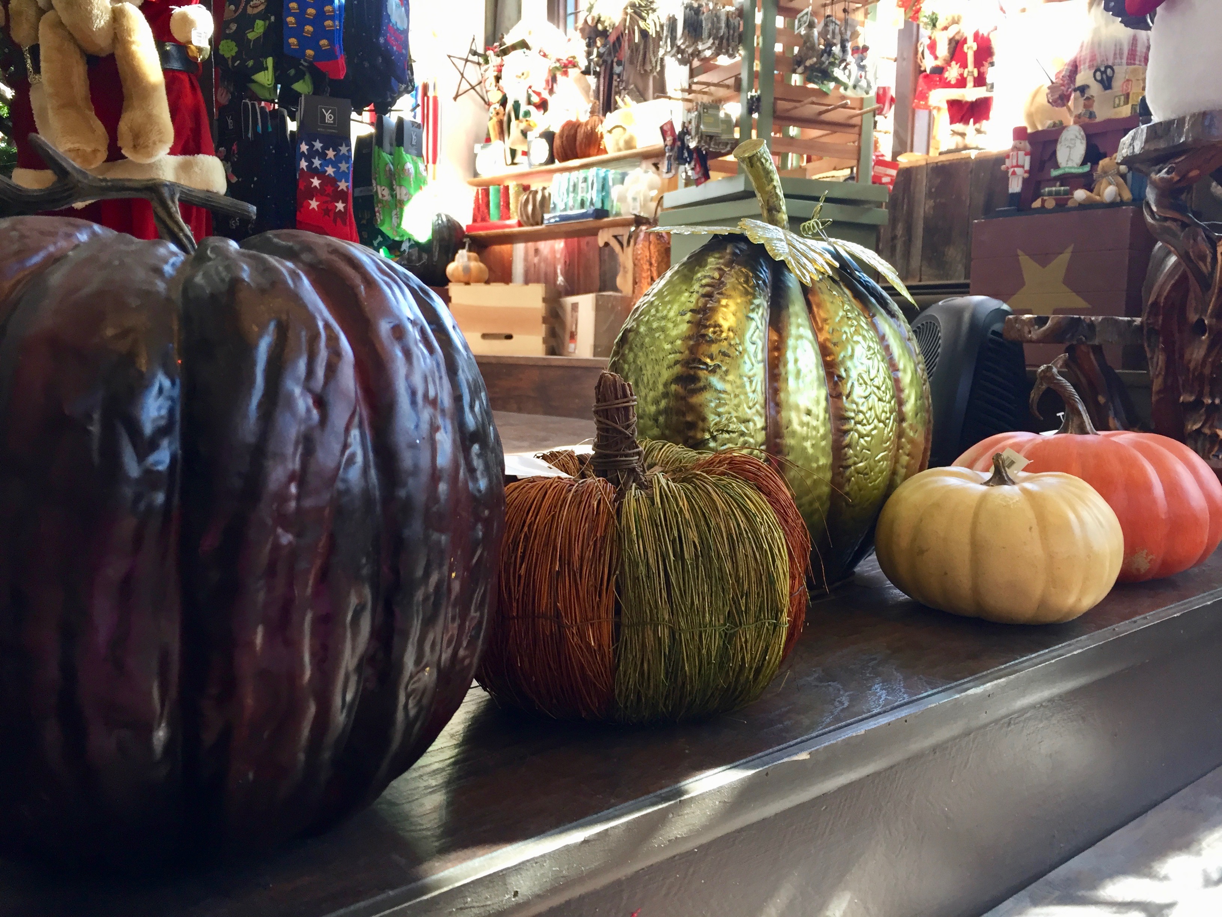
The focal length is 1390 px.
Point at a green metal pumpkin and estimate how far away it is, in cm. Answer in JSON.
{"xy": [786, 368], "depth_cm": 113.6}
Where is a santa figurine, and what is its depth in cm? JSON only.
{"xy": [962, 76], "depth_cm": 378.0}
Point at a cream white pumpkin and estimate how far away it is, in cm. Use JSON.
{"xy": [1000, 543], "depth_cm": 113.1}
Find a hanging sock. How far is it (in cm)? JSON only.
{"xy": [325, 168], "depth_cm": 252.2}
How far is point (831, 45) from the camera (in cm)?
300.1
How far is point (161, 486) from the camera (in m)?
0.834
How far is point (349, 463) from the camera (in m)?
0.856
